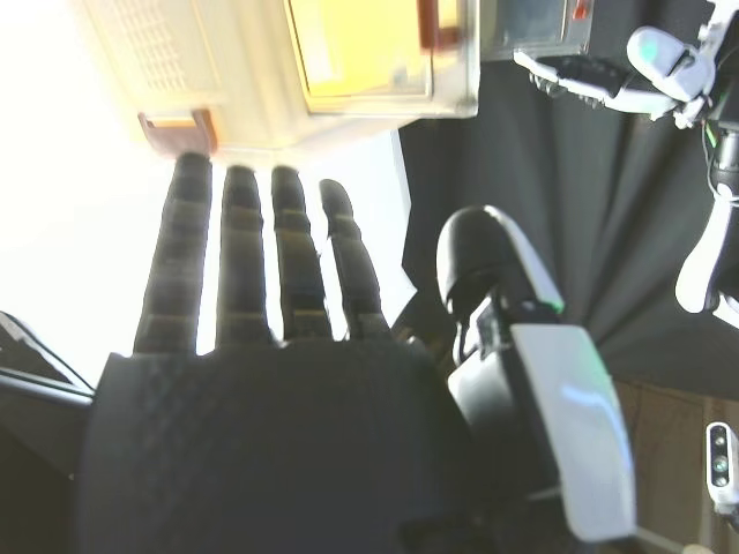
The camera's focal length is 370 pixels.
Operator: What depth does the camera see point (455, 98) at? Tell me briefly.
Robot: Depth: 18.4 centimetres.
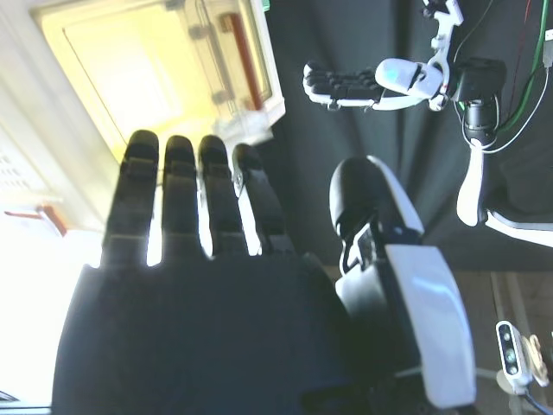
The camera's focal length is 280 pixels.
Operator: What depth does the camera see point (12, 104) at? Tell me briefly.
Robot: Depth: 12.0 centimetres.
